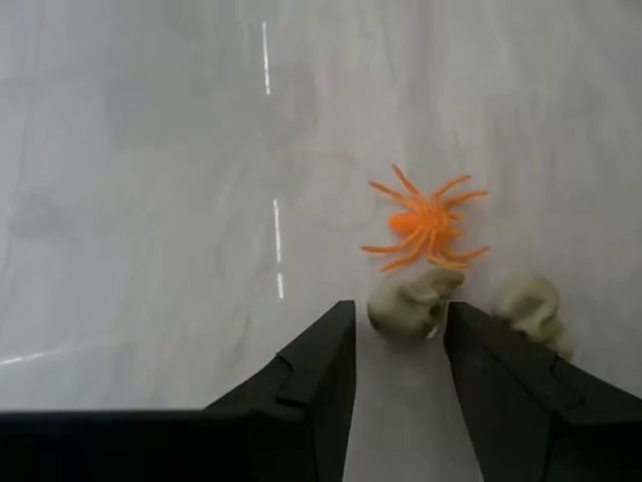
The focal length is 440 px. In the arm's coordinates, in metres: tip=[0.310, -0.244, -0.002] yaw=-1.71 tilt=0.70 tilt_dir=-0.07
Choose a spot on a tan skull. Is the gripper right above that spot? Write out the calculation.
Tan skull: at (409, 300)
Going straight down, the gripper lands at: (405, 320)
Offset right in the picture ≈ 0.000 m
Offset up in the picture ≈ 0.004 m
Picture right, in the arm's axes = (cos(yaw), sin(yaw)) = (cos(-1.71), sin(-1.71)) = (-0.139, -0.990)
Picture up, in the arm's axes = (-sin(yaw), cos(yaw)) = (0.990, -0.139)
Move = offset right · picture right + offset up · picture up = 0.000 · (-0.139, -0.990) + 0.004 · (0.990, -0.139) = (0.004, -0.001) m
Goal = tip + move = (0.310, -0.244) + (0.004, -0.001) = (0.314, -0.245) m
Length of the move = √(0.004² + (-0.001)²) = 0.004 m
Lined up (within 0.02 m)? 0.004 < 0.02, so yes
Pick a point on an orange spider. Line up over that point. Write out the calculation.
Orange spider: at (421, 224)
Going straight down, the gripper lands at: (405, 320)
Offset right in the picture ≈ 0.005 m
Offset up in the picture ≈ 0.025 m
Picture right, in the arm's axes = (cos(yaw), sin(yaw)) = (cos(-1.71), sin(-1.71)) = (-0.139, -0.990)
Picture up, in the arm's axes = (-sin(yaw), cos(yaw)) = (0.990, -0.139)
Move = offset right · picture right + offset up · picture up = 0.005 · (-0.139, -0.990) + 0.025 · (0.990, -0.139) = (0.024, -0.008) m
Goal = tip + move = (0.310, -0.244) + (0.024, -0.008) = (0.334, -0.252) m
Length of the move = √(0.024² + (-0.008)²) = 0.025 m
Lined up to begin with (within 0.02 m)? 0.025 ≥ 0.02, so no
